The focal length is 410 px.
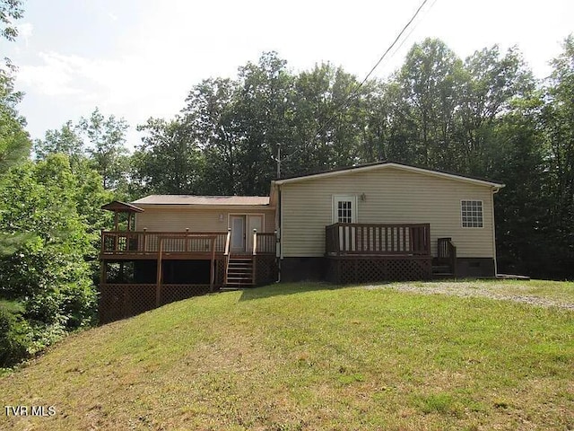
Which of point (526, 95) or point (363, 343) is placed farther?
point (526, 95)

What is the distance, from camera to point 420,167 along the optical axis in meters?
14.5

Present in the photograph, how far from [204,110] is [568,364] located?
35.7 meters

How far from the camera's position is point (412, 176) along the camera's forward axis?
48.1ft

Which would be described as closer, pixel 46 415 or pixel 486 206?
pixel 46 415

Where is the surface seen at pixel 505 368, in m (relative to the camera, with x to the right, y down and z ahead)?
(2.26, 1.58, 4.27)

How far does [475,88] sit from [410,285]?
24.7 metres

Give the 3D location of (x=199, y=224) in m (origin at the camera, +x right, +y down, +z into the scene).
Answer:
(-4.01, 0.39, 18.92)

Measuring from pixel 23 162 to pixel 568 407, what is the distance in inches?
310

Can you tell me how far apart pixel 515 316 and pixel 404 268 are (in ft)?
21.4

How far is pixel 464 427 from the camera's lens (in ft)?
10.8

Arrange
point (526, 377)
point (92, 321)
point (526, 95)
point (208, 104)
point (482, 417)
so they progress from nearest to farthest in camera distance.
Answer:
1. point (482, 417)
2. point (526, 377)
3. point (92, 321)
4. point (526, 95)
5. point (208, 104)

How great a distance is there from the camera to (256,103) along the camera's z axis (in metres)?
34.9

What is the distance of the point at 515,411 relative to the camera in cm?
345

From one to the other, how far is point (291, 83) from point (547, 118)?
1994cm

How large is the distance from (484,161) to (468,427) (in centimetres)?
2534

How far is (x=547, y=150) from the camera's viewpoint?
25.0 meters

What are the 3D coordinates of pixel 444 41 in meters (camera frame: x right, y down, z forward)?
(12.13, -13.37, 31.77)

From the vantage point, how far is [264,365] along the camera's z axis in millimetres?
5191

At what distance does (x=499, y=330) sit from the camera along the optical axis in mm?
5496

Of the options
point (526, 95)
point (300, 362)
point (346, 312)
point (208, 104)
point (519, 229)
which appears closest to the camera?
point (300, 362)

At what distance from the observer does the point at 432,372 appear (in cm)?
434

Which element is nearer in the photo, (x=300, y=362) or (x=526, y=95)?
(x=300, y=362)
